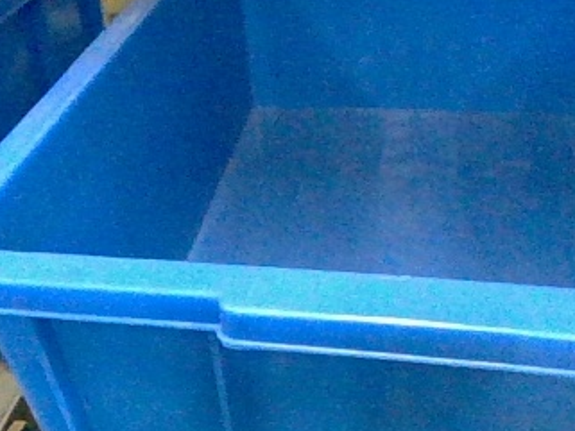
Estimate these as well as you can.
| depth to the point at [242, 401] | 9.7 inches |
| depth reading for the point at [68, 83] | 13.6 inches |
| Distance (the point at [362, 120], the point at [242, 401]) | 18.6 inches |
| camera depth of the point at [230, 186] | 23.4 inches |
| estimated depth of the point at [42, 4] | 22.0 inches |
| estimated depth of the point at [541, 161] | 23.9 inches |
